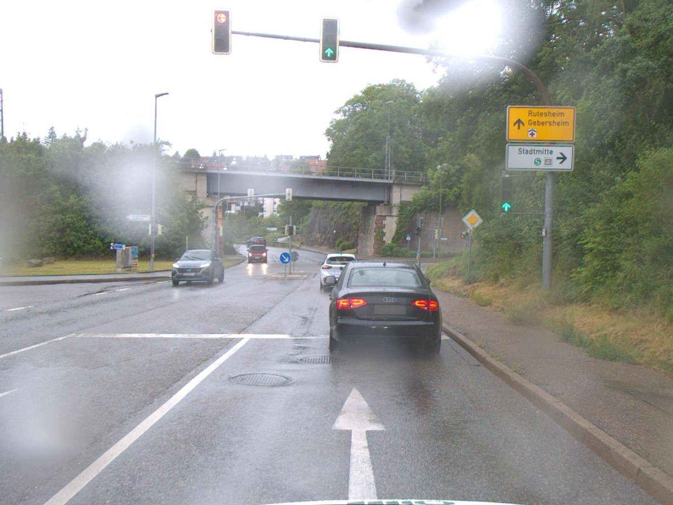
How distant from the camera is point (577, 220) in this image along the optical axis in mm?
16390

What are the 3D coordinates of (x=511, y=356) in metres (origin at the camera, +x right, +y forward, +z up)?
(2.49, 9.56, -1.41)

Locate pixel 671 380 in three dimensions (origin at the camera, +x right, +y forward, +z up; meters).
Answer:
(4.14, 8.25, -1.50)

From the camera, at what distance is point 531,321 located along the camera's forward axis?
599 inches

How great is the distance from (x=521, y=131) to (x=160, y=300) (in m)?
12.0

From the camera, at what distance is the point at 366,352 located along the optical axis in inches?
413

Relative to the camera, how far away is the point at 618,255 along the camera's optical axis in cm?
1365

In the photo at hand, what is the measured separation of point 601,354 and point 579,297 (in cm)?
560

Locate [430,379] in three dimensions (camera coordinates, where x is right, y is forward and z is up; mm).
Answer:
(1233, 8839, -1582)

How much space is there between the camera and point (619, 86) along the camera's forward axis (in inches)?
592

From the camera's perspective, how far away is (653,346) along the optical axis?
9795 millimetres

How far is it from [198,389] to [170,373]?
107 cm

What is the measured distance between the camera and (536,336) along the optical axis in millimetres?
12186

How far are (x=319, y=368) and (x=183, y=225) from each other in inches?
2025

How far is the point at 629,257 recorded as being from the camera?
13.4 metres

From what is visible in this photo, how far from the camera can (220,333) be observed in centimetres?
1323

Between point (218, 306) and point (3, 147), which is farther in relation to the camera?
point (3, 147)

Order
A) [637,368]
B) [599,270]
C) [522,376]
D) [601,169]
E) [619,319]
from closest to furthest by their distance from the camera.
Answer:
[522,376]
[637,368]
[619,319]
[599,270]
[601,169]

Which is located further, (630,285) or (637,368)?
(630,285)

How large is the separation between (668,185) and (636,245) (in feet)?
5.87

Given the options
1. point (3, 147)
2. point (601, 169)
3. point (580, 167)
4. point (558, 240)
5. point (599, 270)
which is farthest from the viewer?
point (3, 147)

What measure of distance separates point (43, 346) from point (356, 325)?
5.30m

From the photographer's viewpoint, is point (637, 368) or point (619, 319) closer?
point (637, 368)
